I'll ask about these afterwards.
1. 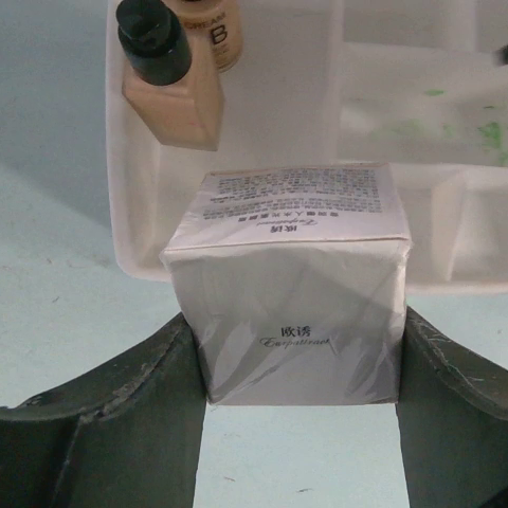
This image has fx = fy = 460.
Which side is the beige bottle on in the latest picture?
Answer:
left
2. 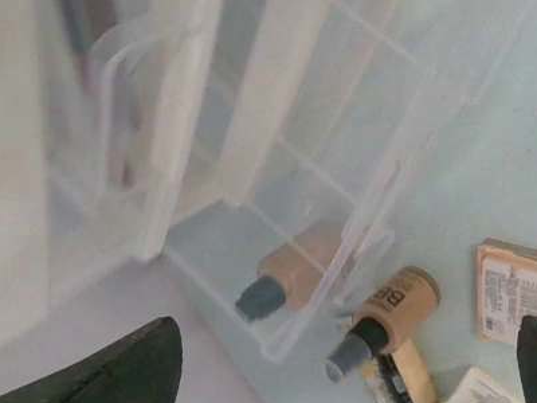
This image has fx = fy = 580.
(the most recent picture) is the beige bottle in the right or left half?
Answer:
right
